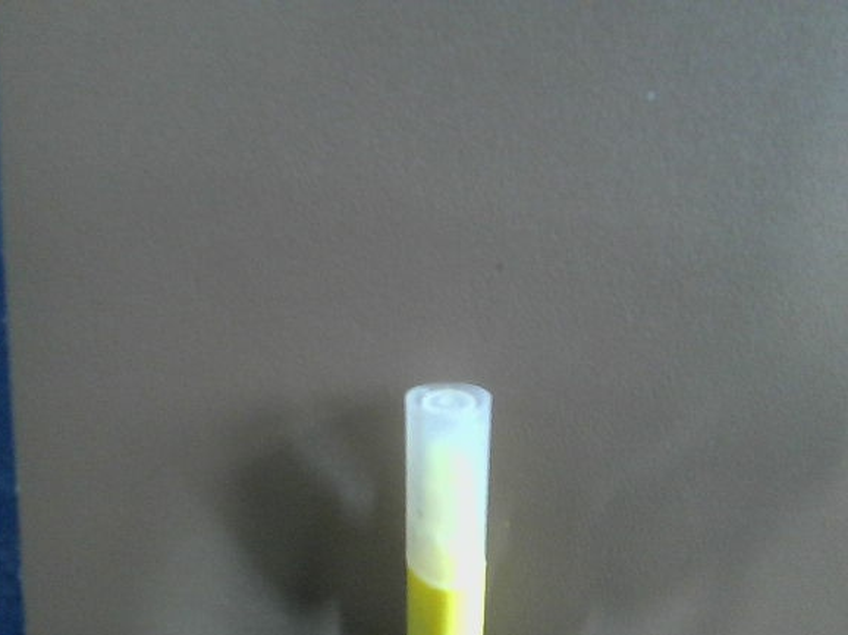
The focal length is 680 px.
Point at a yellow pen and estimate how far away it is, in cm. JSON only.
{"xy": [445, 414], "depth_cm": 12.2}
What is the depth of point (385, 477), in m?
0.139
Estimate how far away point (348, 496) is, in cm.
14.1
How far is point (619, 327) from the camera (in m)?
0.129
